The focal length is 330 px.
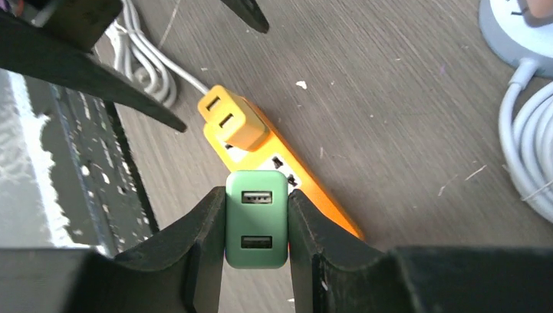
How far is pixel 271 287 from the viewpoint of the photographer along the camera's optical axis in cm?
28.1

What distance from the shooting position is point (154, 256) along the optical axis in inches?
2.87

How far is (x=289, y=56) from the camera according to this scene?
0.31m

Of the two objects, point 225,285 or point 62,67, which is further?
point 225,285

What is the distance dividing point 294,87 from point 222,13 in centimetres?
11.9

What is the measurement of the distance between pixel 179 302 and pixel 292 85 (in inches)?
10.00

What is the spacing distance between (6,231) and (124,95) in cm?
36.1

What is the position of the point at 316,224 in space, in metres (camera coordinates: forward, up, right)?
(0.100, -0.020, 0.012)

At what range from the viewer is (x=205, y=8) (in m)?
0.35

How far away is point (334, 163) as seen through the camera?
280 mm

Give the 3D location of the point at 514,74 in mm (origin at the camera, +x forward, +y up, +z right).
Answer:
(232, 56, 163)

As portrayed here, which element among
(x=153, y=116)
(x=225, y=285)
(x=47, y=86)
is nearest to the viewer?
(x=153, y=116)

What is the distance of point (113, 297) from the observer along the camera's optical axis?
0.04 meters

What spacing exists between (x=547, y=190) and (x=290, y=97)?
0.632 ft

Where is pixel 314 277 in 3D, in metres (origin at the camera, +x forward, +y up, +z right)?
(0.083, -0.030, 0.009)

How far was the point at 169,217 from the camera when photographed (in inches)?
12.79

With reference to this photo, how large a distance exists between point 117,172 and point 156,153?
54 mm

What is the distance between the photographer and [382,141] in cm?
26.9

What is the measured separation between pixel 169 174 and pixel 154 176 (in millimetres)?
18

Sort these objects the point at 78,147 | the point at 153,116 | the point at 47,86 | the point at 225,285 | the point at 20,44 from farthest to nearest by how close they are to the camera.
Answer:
1. the point at 47,86
2. the point at 78,147
3. the point at 225,285
4. the point at 153,116
5. the point at 20,44

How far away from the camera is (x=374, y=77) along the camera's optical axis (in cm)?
27.9

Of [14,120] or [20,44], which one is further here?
[14,120]
